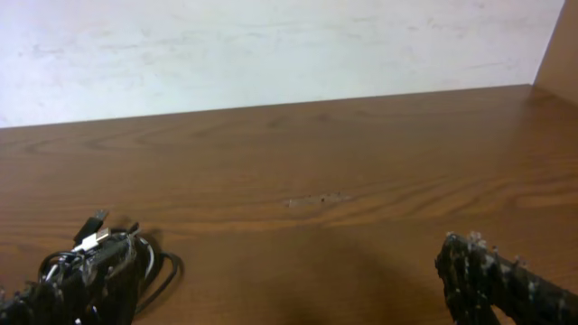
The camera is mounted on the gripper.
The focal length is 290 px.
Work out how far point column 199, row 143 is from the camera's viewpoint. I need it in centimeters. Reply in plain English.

Close to 49.8 centimetres.

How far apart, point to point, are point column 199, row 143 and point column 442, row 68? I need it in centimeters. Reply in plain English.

They're about 50.0 centimetres apart.

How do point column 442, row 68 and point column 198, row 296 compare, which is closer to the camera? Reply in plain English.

Point column 198, row 296 sits closer.

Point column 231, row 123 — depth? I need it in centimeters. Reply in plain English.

Roughly 55.6 centimetres from the viewpoint.

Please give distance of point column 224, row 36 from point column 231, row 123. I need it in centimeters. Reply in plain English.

The distance is about 15.9 centimetres.

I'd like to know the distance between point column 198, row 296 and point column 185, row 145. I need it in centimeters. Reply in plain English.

Somewhere around 28.8 centimetres.

